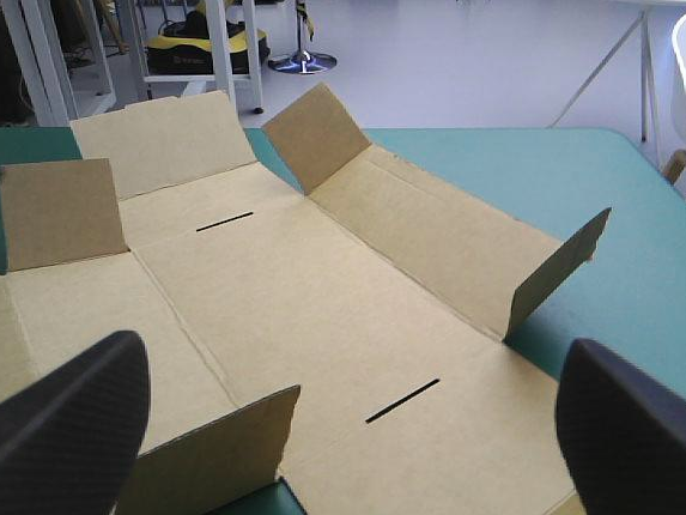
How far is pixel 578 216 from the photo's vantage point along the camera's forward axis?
0.574m

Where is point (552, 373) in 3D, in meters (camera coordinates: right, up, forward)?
(0.141, -0.077, 0.405)

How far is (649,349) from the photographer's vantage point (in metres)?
0.423

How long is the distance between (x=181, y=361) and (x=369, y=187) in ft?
0.849

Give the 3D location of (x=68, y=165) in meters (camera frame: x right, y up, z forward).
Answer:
(-0.226, 0.076, 0.490)

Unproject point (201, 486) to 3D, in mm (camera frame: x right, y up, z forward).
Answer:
(-70, -113, 304)

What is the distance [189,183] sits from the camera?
0.637 m

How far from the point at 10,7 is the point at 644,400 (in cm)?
194.7

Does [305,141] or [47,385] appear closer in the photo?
[47,385]

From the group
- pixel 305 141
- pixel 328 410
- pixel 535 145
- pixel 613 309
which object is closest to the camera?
pixel 328 410

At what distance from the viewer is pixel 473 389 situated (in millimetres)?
392

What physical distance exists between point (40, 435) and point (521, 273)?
0.427m

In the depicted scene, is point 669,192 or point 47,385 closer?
point 47,385

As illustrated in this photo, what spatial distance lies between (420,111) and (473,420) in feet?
8.595

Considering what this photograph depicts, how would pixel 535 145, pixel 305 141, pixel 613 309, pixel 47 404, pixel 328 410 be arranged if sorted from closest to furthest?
pixel 47 404 → pixel 328 410 → pixel 613 309 → pixel 305 141 → pixel 535 145

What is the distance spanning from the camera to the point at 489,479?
1.111 feet

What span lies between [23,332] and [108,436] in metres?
0.390

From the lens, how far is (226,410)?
0.382 m

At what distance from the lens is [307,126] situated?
585 mm

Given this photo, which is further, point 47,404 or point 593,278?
point 593,278

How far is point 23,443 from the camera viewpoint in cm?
8.1

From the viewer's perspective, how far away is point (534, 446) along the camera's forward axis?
356mm

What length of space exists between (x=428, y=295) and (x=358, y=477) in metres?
0.172
